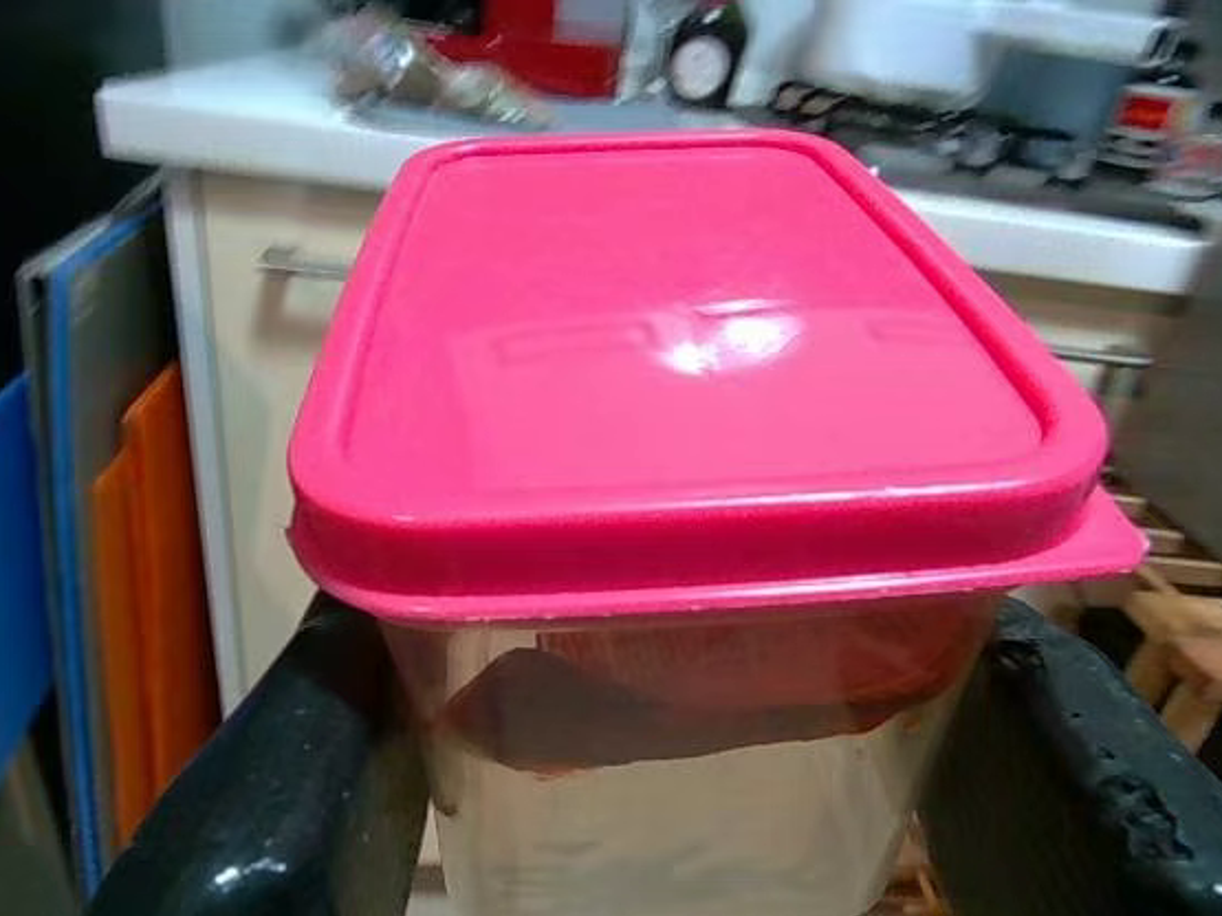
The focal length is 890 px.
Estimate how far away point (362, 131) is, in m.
0.517
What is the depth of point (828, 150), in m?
0.115
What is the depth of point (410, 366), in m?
0.077
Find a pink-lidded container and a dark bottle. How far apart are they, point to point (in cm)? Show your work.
Pink-lidded container: at (683, 463), depth: about 6.3 cm
Dark bottle: at (714, 34), depth: about 88.6 cm
Gap in the image plane: about 48.7 cm
Depth gap = 88.6 - 6.3 = 82.3 cm
Total distance = sqrt(gap in the image plane^2 + depth gap^2) = sqrt(48.7^2 + 82.3^2) = 95.6 cm
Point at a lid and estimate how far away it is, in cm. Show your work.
Position in the image: (639, 373)
Opposite edges: (309, 388), (1050, 357)
Size in the image = sqrt((1050 - 309)^2 + (388 - 357)^2) = 742 px
True size: about 6.1 cm
Depth = focal length * true size / size in the image = 890 * 6.1 / 742 = 7.3 cm
